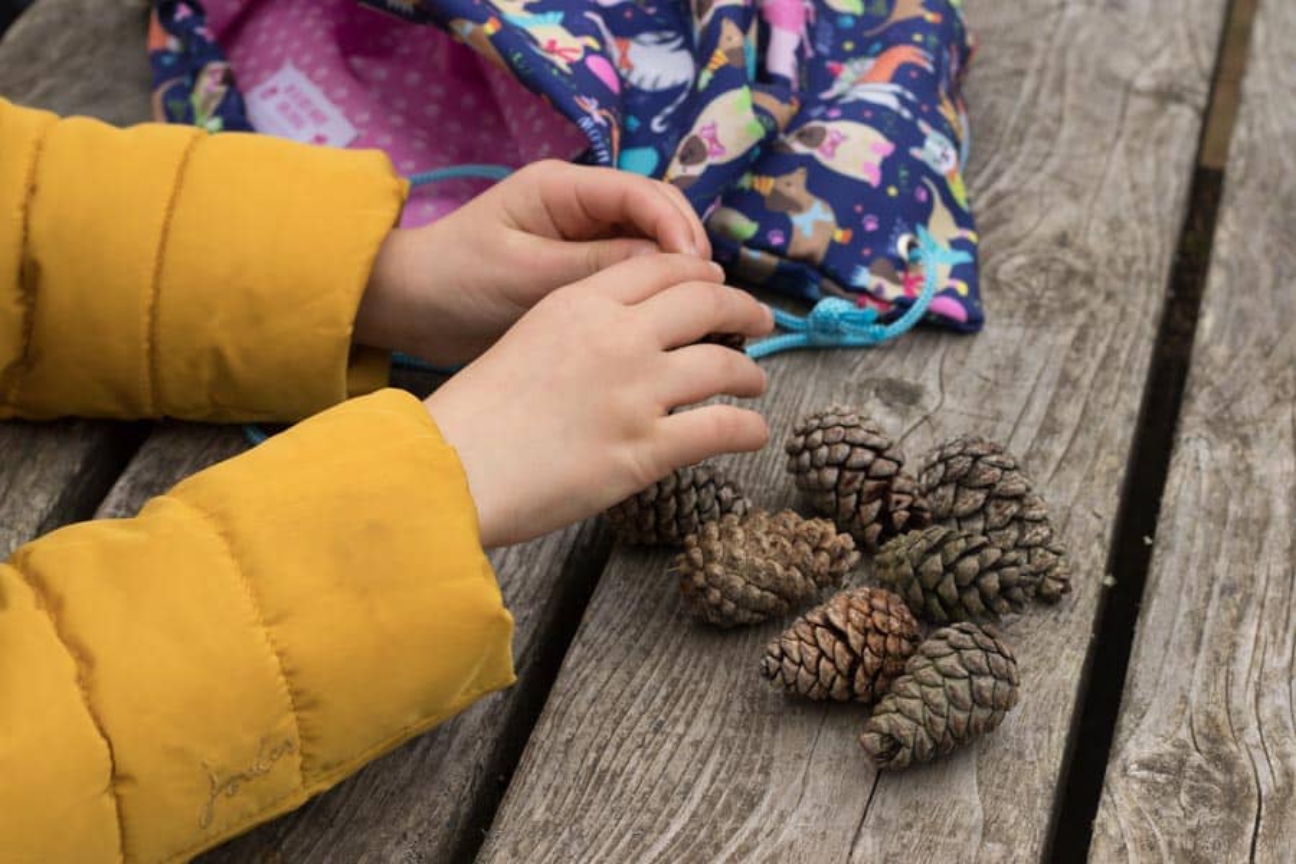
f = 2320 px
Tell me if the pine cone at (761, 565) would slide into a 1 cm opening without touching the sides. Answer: Nope
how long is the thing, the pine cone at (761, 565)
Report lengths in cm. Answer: 5.3
